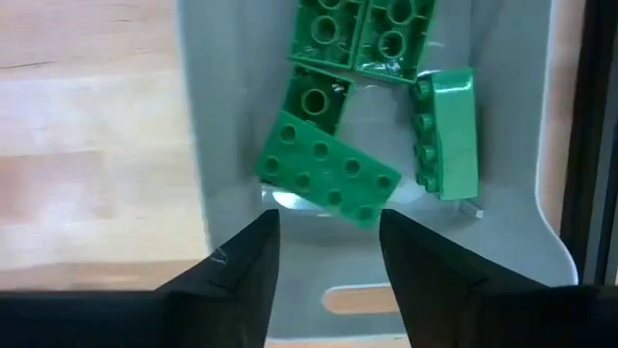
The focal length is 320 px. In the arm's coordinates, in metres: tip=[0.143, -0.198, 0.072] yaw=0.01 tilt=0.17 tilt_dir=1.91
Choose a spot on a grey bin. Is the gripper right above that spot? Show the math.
Grey bin: at (541, 242)
Spot straight below the gripper: (335, 197)
Gap right in the picture ≈ 0.092 m
Gap up in the picture ≈ -0.018 m
Picture right, in the arm's axes = (cos(yaw), sin(yaw)) = (cos(0.01), sin(0.01)) = (1.000, 0.010)
Picture up, in the arm's axes = (-sin(yaw), cos(yaw)) = (-0.010, 1.000)
Move = gap right × picture right + gap up × picture up = 0.092 × (1.000, 0.010) + (-0.018) × (-0.010, 1.000) = (0.092, -0.017) m
New position = tip + move = (0.143, -0.198) + (0.092, -0.017) = (0.235, -0.215) m
Length of the move = √(0.092² + (-0.017)²) = 0.094 m
Lined up (within 0.02 m)? 0.094 ≥ 0.02, so no
